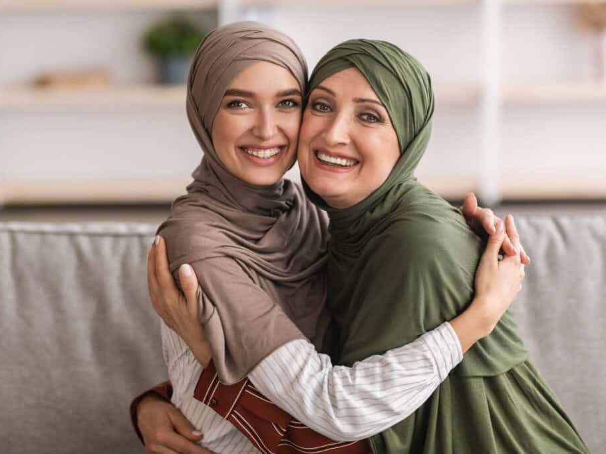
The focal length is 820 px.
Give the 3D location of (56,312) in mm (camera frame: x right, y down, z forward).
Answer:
(-526, 183, 1749)

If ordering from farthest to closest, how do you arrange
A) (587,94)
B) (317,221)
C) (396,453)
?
(587,94), (317,221), (396,453)

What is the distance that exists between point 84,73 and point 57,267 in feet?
12.0

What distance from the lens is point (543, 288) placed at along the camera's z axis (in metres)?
1.76

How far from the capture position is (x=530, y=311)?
1754mm

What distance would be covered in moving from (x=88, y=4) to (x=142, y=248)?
11.6 feet

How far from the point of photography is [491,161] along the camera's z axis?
4.94 m

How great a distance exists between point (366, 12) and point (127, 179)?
6.17ft

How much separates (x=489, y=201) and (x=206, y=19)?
214 centimetres

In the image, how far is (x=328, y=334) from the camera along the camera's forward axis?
4.90ft

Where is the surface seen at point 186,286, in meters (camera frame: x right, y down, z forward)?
(-0.18, 0.09, 1.29)

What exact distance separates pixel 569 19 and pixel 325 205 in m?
4.39

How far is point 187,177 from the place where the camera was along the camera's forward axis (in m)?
5.21

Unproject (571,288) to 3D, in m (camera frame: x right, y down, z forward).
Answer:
(0.57, 0.13, 1.76)

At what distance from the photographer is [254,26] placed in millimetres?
1460

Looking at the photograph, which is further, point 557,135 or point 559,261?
point 557,135

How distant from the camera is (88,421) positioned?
172 cm

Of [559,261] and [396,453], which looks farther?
[559,261]

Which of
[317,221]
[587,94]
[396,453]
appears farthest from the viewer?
[587,94]

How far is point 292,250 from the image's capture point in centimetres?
151

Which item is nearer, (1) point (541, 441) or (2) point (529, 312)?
(1) point (541, 441)

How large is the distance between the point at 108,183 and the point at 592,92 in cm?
300

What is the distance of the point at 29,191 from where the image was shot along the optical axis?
16.6 feet
